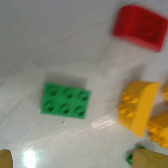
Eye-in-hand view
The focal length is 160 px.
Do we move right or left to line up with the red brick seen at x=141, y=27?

Right.

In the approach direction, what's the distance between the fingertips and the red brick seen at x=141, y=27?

0.112 metres.

